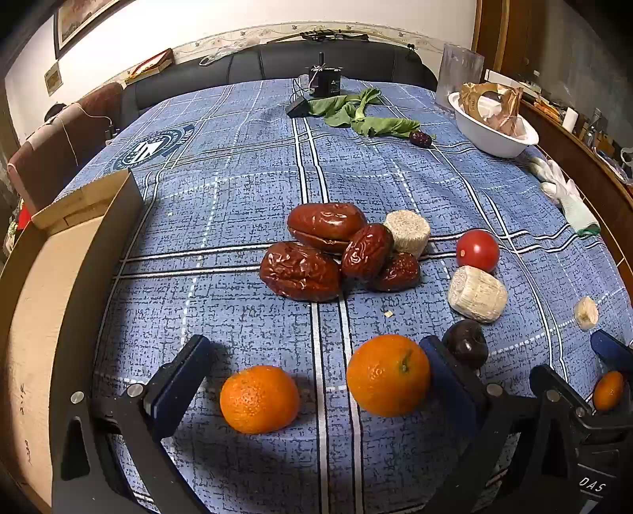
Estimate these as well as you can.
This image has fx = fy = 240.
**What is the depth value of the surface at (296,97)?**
Roughly 35.2 centimetres from the viewpoint.

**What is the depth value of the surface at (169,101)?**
Roughly 40.1 centimetres from the viewpoint.

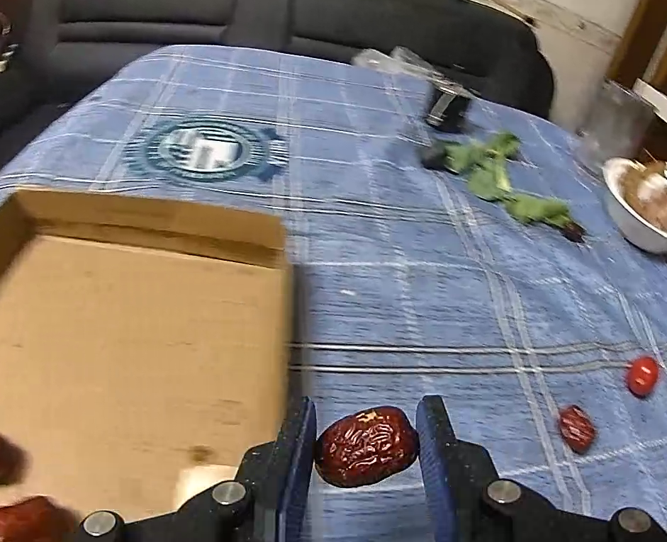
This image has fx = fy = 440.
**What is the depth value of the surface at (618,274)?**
Roughly 38.0 centimetres from the viewpoint.

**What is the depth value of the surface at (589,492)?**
Roughly 20.2 centimetres from the viewpoint.

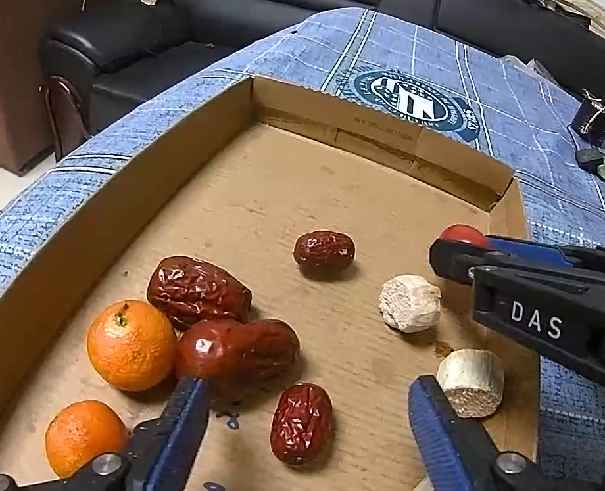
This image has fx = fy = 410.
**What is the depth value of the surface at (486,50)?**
Roughly 110.9 centimetres from the viewpoint.

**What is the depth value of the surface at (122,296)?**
Roughly 17.3 centimetres from the viewpoint.

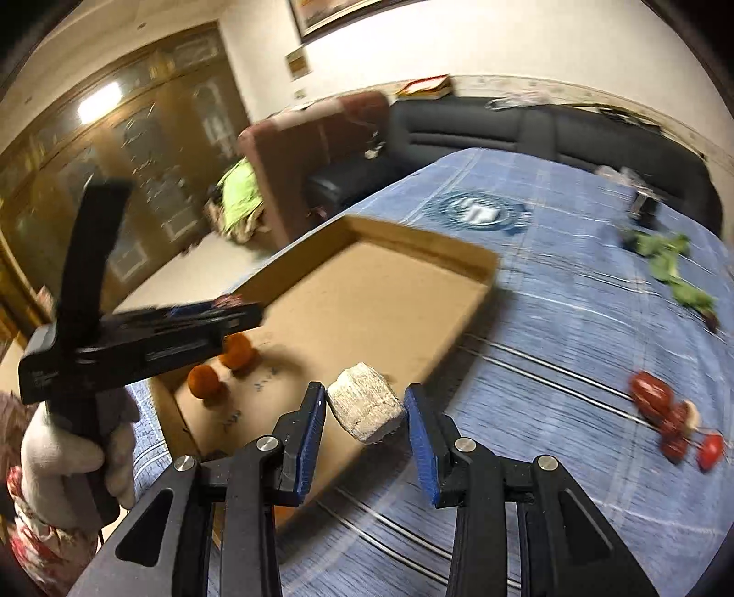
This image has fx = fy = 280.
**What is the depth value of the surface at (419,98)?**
Roughly 120.2 centimetres from the viewpoint.

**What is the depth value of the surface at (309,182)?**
Roughly 138.2 centimetres from the viewpoint.

